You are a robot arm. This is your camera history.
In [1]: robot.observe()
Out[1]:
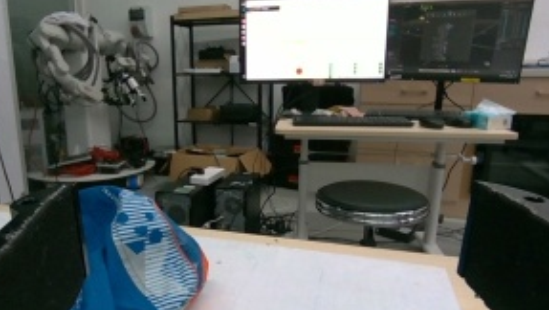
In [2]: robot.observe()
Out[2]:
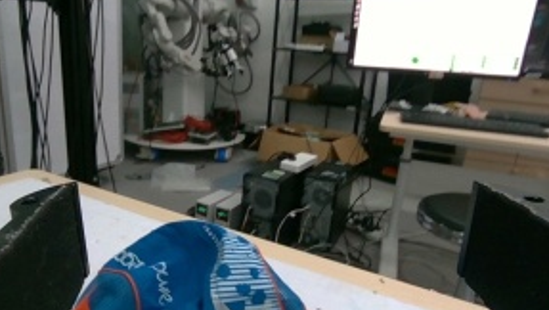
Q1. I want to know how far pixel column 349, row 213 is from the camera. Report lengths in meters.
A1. 2.19 m.

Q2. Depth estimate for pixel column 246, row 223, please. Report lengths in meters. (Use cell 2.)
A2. 1.77 m.

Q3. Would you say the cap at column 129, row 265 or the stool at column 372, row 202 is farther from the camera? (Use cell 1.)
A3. The stool.

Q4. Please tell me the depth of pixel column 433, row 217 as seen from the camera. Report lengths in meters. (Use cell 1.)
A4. 1.93 m.

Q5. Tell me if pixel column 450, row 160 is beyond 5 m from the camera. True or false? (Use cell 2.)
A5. False.

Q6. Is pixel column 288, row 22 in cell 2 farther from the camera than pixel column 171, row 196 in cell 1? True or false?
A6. True.

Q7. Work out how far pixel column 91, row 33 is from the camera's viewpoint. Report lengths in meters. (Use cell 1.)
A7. 3.03 m.

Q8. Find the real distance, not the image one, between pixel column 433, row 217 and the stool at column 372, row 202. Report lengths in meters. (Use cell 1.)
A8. 0.86 m.

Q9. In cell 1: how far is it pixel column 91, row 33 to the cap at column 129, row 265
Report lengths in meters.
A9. 3.16 m.

